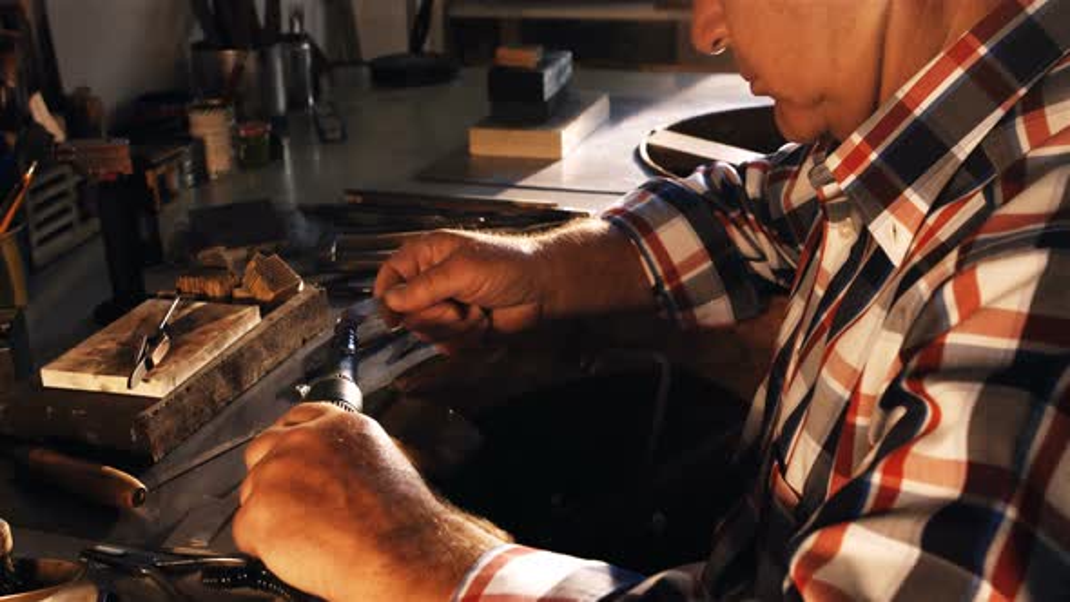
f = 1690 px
the scattered tool located at column 82, row 477 width estimate - 2.1 cm.
true length of the metal canister located at column 214, row 135 - 7.4 cm.
which farther the scattered tool located at column 82, row 477 vs the metal canister located at column 214, row 135 - The metal canister.
depth of the wooden block located at column 122, row 339 - 115.8 cm.
